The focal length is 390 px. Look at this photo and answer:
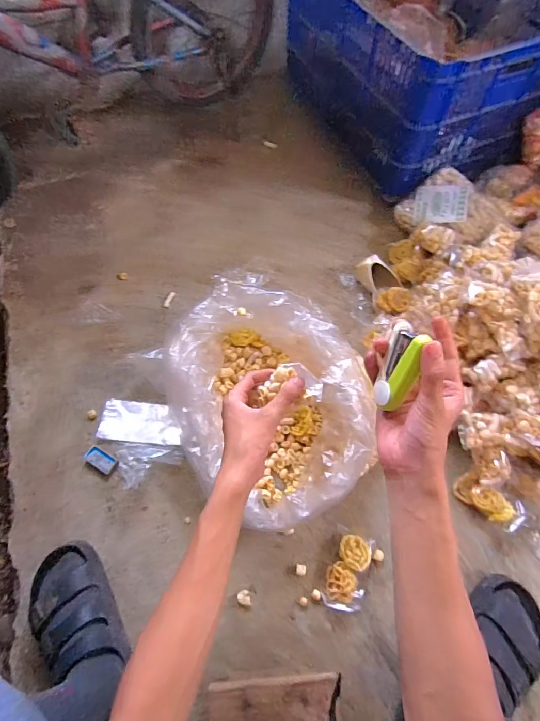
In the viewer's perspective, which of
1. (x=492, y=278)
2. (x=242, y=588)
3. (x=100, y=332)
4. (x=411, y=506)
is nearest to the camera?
(x=411, y=506)

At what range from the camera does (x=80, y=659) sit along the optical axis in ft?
1.571

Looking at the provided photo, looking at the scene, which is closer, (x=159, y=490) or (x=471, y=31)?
(x=159, y=490)

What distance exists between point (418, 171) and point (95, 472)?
895 millimetres

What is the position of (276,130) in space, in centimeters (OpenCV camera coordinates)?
(1.7, -62.7, 105.1)

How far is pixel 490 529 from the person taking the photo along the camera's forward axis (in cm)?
65.5

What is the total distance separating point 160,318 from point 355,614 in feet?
2.045

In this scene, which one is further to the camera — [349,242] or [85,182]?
[85,182]

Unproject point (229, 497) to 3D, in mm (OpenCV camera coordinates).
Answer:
(-41, 137, 391)

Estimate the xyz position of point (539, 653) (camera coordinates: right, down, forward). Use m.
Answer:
(0.361, 0.392, 0.539)

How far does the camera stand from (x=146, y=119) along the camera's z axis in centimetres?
99.8

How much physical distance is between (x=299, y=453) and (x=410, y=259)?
473mm

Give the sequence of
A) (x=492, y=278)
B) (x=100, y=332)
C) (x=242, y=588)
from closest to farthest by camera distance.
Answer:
(x=242, y=588) < (x=492, y=278) < (x=100, y=332)

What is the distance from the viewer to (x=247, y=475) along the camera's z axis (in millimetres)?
402

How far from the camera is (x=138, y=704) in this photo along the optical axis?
1.052 ft

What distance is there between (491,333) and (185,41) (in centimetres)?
96.9

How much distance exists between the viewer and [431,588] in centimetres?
35.5

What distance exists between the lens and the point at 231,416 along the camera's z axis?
0.433 metres

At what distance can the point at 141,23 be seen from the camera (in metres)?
0.851

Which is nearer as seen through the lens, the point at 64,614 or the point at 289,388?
the point at 289,388

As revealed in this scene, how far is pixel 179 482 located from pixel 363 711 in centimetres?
41.3

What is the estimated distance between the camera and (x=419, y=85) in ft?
2.385

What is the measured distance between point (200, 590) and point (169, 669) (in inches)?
2.46
